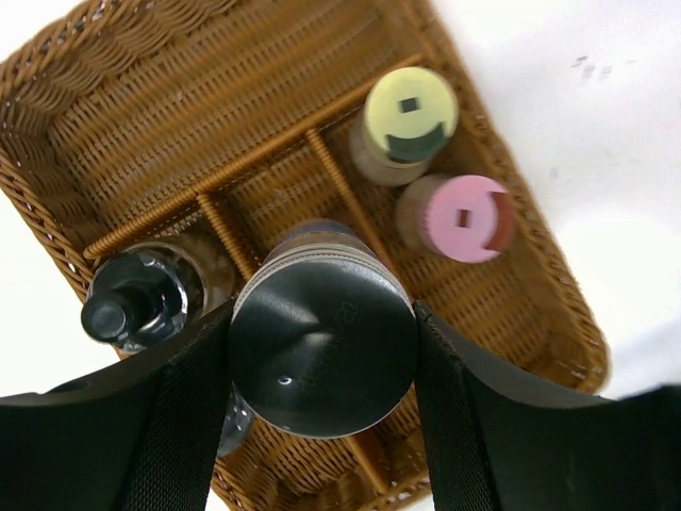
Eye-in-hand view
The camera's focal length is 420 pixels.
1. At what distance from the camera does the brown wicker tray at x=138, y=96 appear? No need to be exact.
Approximately 12 inches.
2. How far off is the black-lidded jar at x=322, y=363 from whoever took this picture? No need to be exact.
Looks like 5 inches.
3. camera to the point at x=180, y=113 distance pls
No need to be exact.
Somewhere near 12 inches.
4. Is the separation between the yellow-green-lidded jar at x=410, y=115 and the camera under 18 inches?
Yes.
